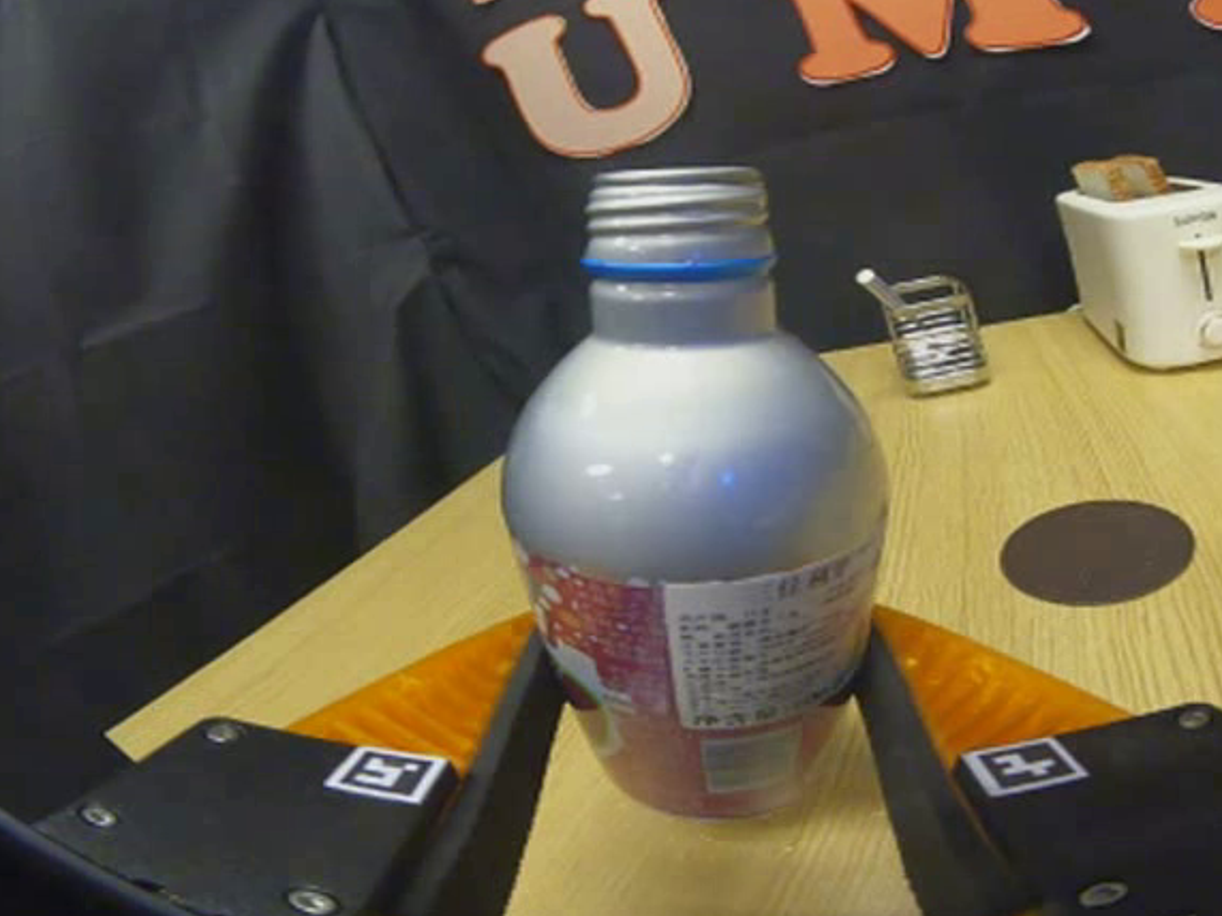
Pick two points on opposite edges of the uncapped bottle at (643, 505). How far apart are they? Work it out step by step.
Physical size: about 6.1 cm
Edges: (513, 541), (876, 442)
Size in the image = sqrt((876 - 513)^2 + (541 - 442)^2) = 376 px
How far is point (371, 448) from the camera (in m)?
1.086
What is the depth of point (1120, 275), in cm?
47.9
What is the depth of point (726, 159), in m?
0.963
